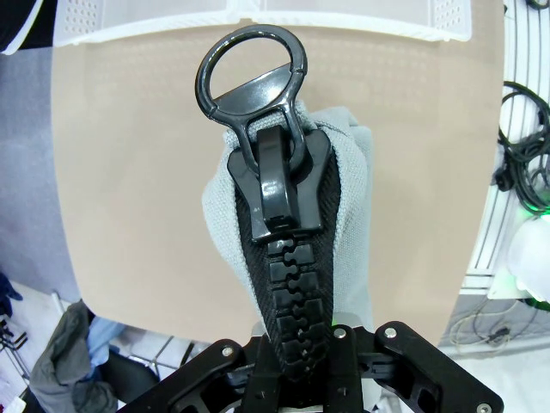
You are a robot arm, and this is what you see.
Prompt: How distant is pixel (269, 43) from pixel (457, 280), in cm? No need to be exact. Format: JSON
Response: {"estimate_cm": 38}

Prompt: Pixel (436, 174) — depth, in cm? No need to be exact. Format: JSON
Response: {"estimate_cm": 33}

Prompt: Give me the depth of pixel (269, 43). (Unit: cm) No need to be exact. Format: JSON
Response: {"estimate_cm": 30}

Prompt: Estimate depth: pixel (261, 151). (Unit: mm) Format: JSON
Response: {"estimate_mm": 93}

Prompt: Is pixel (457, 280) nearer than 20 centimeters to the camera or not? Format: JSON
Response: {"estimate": false}

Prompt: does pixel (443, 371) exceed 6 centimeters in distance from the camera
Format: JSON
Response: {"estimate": true}

